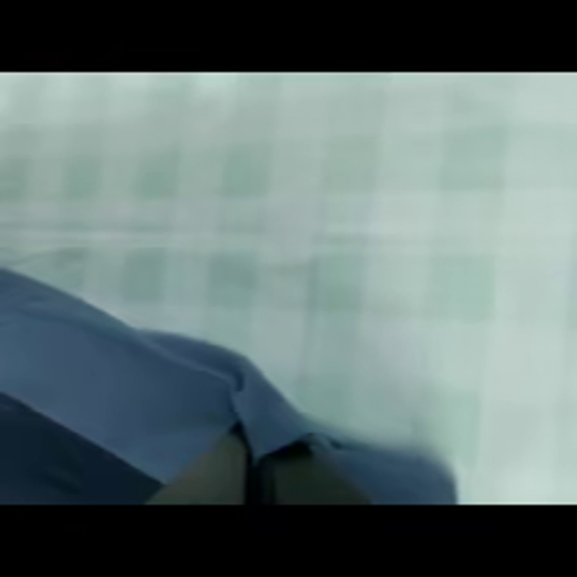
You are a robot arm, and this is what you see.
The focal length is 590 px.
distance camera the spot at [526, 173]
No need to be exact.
35 cm
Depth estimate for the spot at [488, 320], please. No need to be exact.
35 cm
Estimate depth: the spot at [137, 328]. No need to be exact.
46 cm
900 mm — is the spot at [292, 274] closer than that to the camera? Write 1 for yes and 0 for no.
1
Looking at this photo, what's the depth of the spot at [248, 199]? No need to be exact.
43 cm
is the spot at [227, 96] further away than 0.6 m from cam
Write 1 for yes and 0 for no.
0
